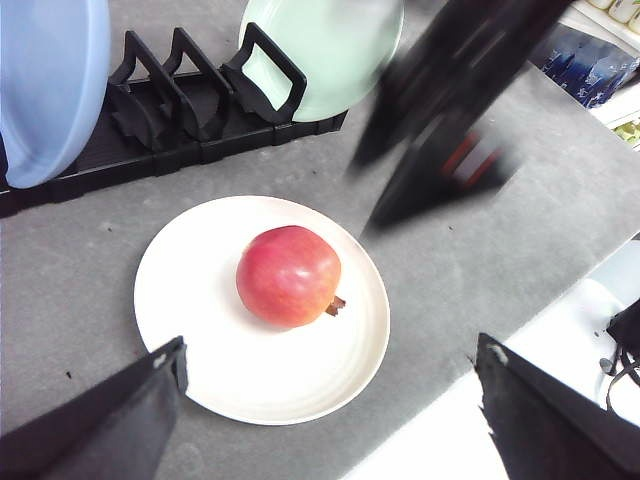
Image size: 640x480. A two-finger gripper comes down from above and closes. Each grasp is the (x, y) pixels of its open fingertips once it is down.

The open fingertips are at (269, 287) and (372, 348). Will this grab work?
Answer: No

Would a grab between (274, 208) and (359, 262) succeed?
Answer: No

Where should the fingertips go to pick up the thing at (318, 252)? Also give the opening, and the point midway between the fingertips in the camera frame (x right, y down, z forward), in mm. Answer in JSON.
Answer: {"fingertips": [[233, 253], [340, 301]], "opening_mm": 90, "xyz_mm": [-35, 30, 349]}

